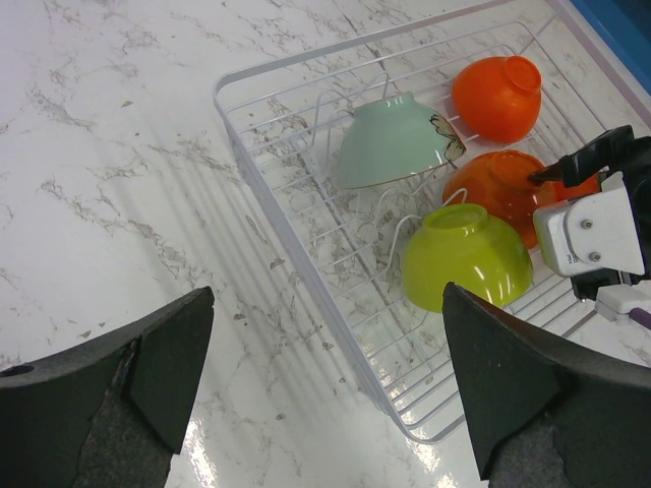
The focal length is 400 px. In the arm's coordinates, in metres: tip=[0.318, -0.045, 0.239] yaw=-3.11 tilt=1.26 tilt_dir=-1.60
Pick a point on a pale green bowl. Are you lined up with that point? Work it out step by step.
Pale green bowl: pixel (399, 137)
Going straight down, the gripper lands at: (283, 357)
Gap right in the picture ≈ 0.078 m
Gap up in the picture ≈ 0.161 m
Picture right, in the arm's axes = (cos(yaw), sin(yaw)) = (cos(-3.11), sin(-3.11)) = (-1.000, -0.032)
Picture up, in the arm's axes = (-sin(yaw), cos(yaw)) = (0.032, -1.000)
Move = gap right × picture right + gap up × picture up = 0.078 × (-1.000, -0.032) + 0.161 × (0.032, -1.000) = (-0.073, -0.163) m
Target = tip + move = (0.318, -0.045) + (-0.073, -0.163) = (0.245, -0.208) m
Length of the move = √((-0.073)² + (-0.163)²) = 0.179 m
Lined up (within 0.02 m)? 0.179 ≥ 0.02, so no
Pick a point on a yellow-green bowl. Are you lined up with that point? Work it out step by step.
Yellow-green bowl: pixel (466, 248)
Going straight down, the gripper lands at: (283, 357)
Gap right in the picture ≈ 0.130 m
Gap up in the picture ≈ 0.073 m
Picture right, in the arm's axes = (cos(yaw), sin(yaw)) = (cos(-3.11), sin(-3.11)) = (-1.000, -0.032)
Picture up, in the arm's axes = (-sin(yaw), cos(yaw)) = (0.032, -1.000)
Move = gap right × picture right + gap up × picture up = 0.130 × (-1.000, -0.032) + 0.073 × (0.032, -1.000) = (-0.128, -0.077) m
Target = tip + move = (0.318, -0.045) + (-0.128, -0.077) = (0.190, -0.122) m
Length of the move = √((-0.128)² + (-0.077)²) = 0.149 m
Lined up (within 0.02 m)? 0.149 ≥ 0.02, so no
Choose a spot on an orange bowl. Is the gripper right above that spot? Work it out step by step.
Orange bowl: pixel (495, 92)
Going straight down, the gripper lands at: (283, 357)
Gap right in the picture ≈ 0.220 m
Gap up in the picture ≈ 0.283 m
Picture right, in the arm's axes = (cos(yaw), sin(yaw)) = (cos(-3.11), sin(-3.11)) = (-1.000, -0.032)
Picture up, in the arm's axes = (-sin(yaw), cos(yaw)) = (0.032, -1.000)
Move = gap right × picture right + gap up × picture up = 0.220 × (-1.000, -0.032) + 0.283 × (0.032, -1.000) = (-0.211, -0.290) m
Target = tip + move = (0.318, -0.045) + (-0.211, -0.290) = (0.107, -0.335) m
Length of the move = √((-0.211)² + (-0.290)²) = 0.359 m
Lined up (within 0.02 m)? 0.359 ≥ 0.02, so no
